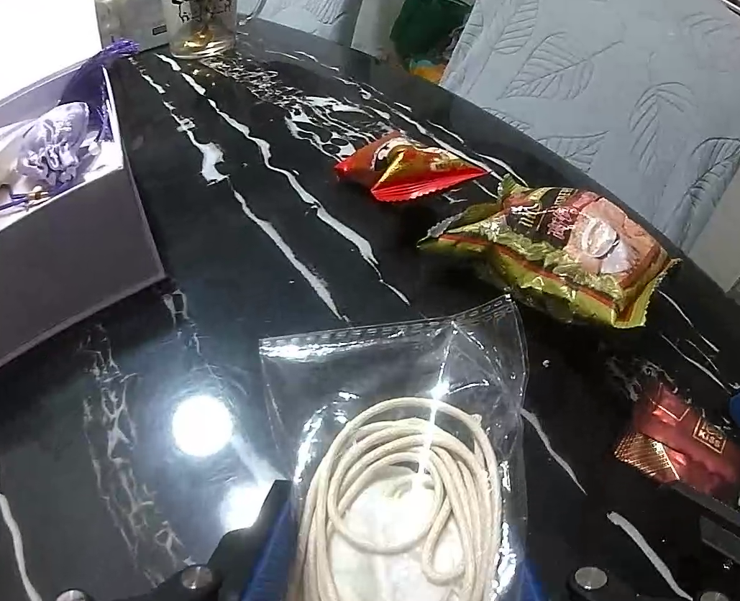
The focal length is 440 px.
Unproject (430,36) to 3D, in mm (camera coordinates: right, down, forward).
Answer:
(262, -1260, 1799)

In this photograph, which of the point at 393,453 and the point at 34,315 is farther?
the point at 34,315

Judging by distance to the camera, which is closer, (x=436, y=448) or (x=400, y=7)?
(x=436, y=448)

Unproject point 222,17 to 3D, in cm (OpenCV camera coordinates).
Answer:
(-15.3, -30.3, 37.5)

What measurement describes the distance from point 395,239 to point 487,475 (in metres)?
0.124

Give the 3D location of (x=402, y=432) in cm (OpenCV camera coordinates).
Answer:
(0.9, 3.5, 11.5)

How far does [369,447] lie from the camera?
113 mm

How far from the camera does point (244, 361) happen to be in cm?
15.5

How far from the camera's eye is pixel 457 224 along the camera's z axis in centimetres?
17.7

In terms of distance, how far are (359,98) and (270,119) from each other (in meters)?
0.072

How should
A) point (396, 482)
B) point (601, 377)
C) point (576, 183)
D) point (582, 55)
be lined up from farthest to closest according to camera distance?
point (582, 55)
point (576, 183)
point (601, 377)
point (396, 482)

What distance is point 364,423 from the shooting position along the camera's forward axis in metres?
0.119

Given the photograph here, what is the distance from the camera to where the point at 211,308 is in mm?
171

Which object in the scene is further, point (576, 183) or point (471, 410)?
point (576, 183)

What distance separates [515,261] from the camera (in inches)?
6.34

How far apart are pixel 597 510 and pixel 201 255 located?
19.1 centimetres

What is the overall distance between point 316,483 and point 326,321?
0.071m

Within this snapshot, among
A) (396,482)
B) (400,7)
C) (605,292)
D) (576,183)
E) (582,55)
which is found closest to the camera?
(396,482)

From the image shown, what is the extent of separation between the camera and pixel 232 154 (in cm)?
25.2

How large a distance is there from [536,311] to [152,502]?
165 mm

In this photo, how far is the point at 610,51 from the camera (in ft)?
1.368

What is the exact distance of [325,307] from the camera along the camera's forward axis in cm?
17.3

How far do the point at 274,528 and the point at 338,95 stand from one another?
311 mm
